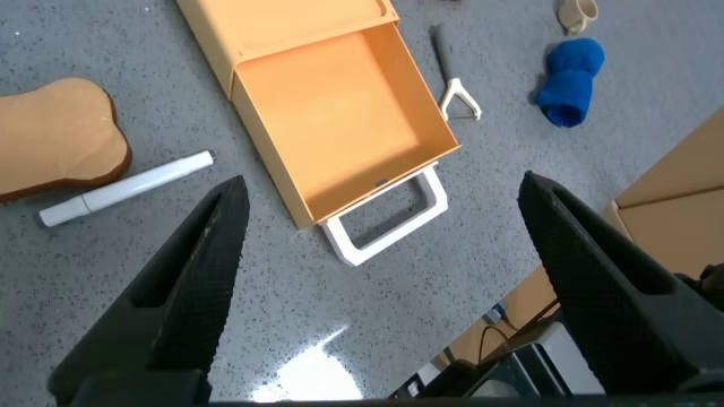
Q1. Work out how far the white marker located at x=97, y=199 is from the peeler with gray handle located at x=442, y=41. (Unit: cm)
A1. Roughly 45.5 centimeters

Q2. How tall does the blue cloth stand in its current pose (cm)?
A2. Roughly 5.7 centimeters

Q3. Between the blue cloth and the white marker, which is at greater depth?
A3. The blue cloth

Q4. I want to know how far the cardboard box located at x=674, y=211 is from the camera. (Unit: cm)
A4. Roughly 153.7 centimeters

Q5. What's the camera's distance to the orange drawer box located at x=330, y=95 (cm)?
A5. Roughly 43.0 centimeters

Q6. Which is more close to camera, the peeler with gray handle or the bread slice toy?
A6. The bread slice toy

